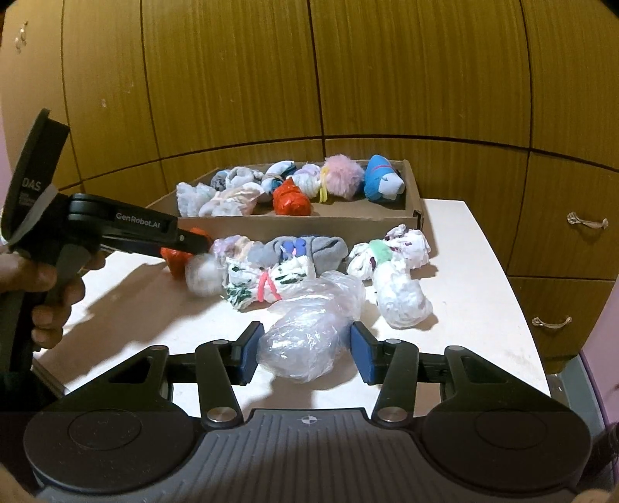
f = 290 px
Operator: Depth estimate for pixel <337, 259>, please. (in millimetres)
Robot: 231
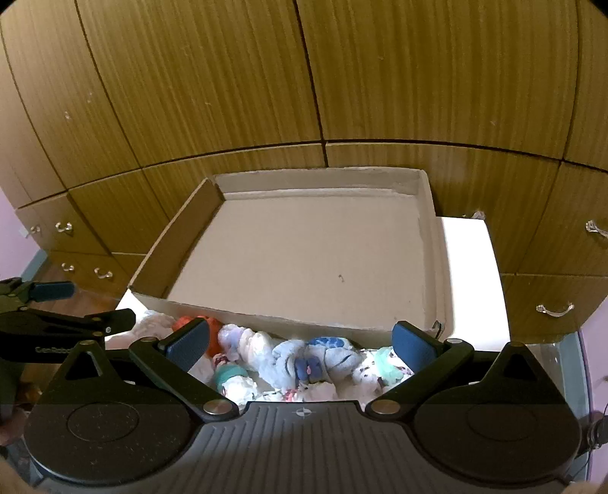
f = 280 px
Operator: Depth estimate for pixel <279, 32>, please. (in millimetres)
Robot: 244
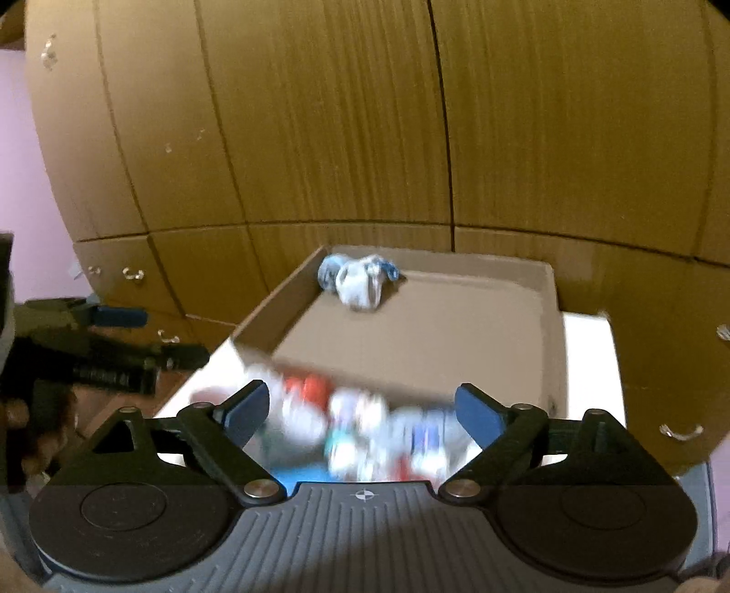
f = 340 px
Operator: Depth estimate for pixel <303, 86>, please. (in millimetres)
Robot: 342
